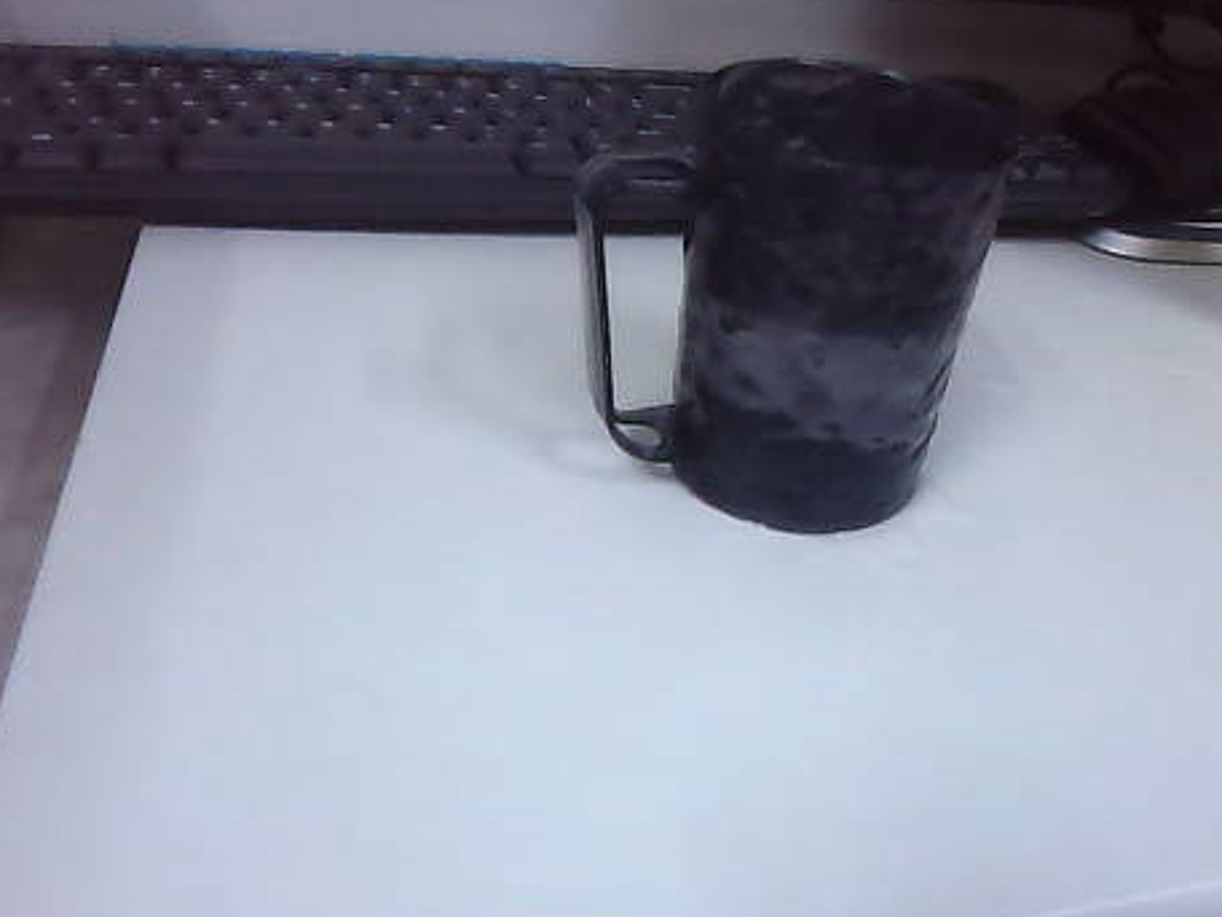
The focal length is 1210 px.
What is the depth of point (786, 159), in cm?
26.4
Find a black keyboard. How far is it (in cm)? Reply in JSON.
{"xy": [178, 138], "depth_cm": 41.5}
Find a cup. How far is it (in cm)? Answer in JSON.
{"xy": [840, 186], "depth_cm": 26.3}
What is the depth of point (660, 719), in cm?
26.4
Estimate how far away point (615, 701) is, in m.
0.27
